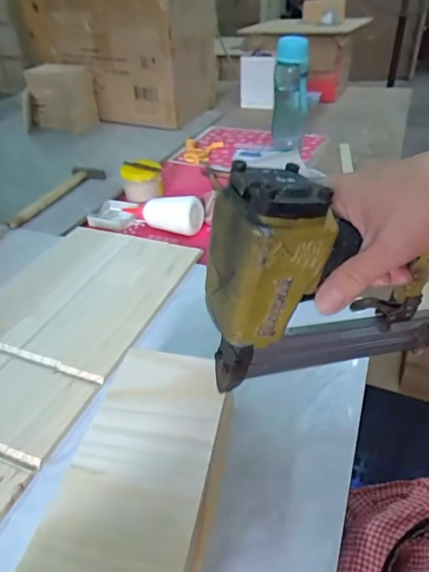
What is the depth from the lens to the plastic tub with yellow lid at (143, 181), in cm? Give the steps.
Edges: (141, 159), (141, 203)
Real span across the view ≈ 8.7 cm
Span in the image = 203 - 159 = 44 px
Focal length ≈ 420 px
Distance from the camera = focal length · real span / span in the image = 420 · 8.7 / 44 = 83.0 cm
